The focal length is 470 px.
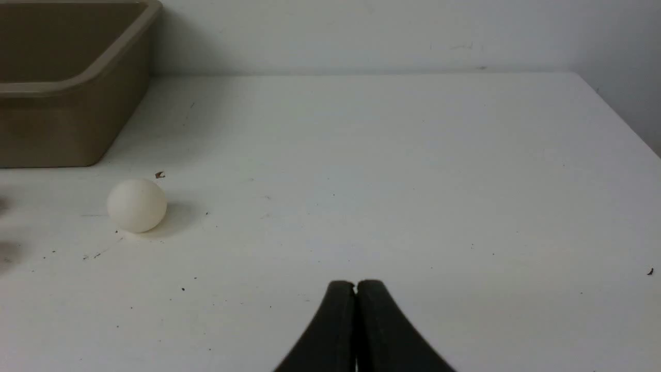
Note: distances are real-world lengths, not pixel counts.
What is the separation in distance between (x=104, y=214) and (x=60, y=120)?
0.272 ft

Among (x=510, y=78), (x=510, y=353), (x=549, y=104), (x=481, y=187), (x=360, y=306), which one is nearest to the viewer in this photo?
(x=360, y=306)

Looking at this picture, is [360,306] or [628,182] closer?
[360,306]

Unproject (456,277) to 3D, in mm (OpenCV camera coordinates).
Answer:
(80, 57, 323)

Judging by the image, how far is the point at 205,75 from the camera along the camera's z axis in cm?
57.4

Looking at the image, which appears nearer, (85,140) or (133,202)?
(133,202)

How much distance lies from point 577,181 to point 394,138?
0.167 meters

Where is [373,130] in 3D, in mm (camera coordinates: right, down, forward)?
(33, -65, 474)

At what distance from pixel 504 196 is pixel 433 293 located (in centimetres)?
12.8

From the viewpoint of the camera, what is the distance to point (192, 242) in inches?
13.76

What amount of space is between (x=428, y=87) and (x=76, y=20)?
0.398 m

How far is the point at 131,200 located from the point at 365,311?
28.4 cm

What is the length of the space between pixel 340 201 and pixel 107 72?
21.4cm

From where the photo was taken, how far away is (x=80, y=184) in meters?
0.405

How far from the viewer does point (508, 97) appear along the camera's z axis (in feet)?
1.737

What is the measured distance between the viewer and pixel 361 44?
56.1 centimetres

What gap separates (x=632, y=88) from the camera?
1.978 ft

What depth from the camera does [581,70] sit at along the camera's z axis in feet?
1.921

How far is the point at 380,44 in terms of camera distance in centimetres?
56.2

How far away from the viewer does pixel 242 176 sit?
413mm

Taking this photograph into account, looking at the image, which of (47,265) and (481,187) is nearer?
(47,265)

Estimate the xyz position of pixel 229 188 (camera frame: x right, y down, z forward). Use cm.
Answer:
(-9.6, -0.5, 40.1)

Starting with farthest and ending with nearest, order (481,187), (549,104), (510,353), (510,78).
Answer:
(510,78) > (549,104) > (481,187) > (510,353)
